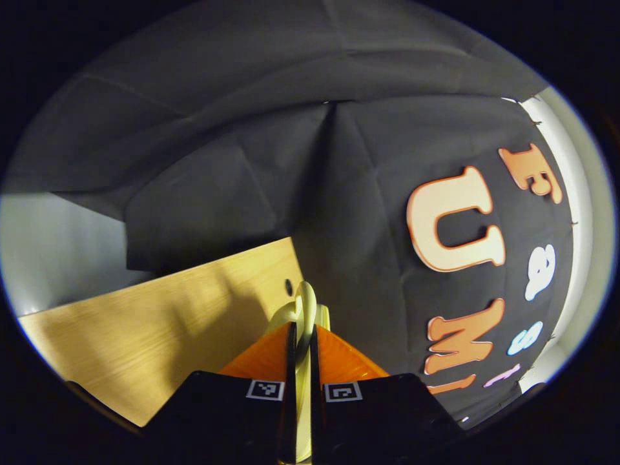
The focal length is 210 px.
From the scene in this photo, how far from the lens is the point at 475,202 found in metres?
0.49

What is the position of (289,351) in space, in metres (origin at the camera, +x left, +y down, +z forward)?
(0.011, 0.074, 0.096)

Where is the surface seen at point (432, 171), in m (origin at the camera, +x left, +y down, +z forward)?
(-0.379, -0.215, 0.534)

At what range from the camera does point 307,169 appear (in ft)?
2.15

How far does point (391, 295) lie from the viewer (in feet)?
2.01

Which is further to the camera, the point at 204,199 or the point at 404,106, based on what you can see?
the point at 204,199

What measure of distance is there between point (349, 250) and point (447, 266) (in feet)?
1.08

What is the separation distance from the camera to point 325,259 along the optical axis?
0.69m

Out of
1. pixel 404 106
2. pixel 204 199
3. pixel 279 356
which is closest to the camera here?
pixel 279 356

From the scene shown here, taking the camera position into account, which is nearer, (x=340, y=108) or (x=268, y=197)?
(x=340, y=108)

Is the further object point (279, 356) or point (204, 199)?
point (204, 199)

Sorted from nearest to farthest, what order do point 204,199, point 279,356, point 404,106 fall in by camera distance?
point 279,356 < point 404,106 < point 204,199

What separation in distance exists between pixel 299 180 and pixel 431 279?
1.869 feet

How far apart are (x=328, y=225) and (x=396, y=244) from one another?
228mm

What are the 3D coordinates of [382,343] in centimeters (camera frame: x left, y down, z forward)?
(-28.0, 47.7, 64.8)

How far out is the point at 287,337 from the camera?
4.38 inches

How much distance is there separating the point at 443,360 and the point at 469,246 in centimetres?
53.6

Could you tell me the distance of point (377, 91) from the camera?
44.7 cm

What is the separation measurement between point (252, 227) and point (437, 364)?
98.7cm

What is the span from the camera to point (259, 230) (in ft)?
2.46

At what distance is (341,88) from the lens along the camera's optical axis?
43.5 cm

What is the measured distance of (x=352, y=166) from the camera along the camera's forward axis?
23.73 inches

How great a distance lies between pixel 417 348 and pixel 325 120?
0.98 metres
